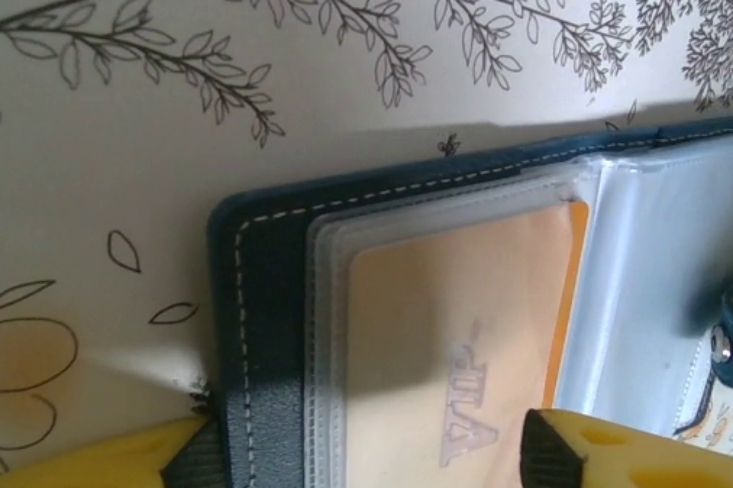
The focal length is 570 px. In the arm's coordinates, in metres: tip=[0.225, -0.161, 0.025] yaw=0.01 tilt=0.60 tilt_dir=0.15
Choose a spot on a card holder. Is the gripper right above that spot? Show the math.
Card holder: pixel (281, 242)
Going straight down, the gripper lands at: (345, 407)
Offset right in the picture ≈ -0.009 m
Offset up in the picture ≈ 0.034 m
Picture right, in the arm's axes = (cos(yaw), sin(yaw)) = (cos(0.01), sin(0.01)) = (1.000, 0.010)
Picture up, in the arm's axes = (-sin(yaw), cos(yaw)) = (-0.010, 1.000)
Move = offset right * picture right + offset up * picture up = -0.009 * (1.000, 0.010) + 0.034 * (-0.010, 1.000) = (-0.009, 0.034) m
Goal = tip + move = (0.225, -0.161) + (-0.009, 0.034) = (0.216, -0.127) m
Length of the move = sqrt((-0.009)^2 + 0.034^2) = 0.035 m
Lined up (within 0.02 m)? 0.035 >= 0.02, so no
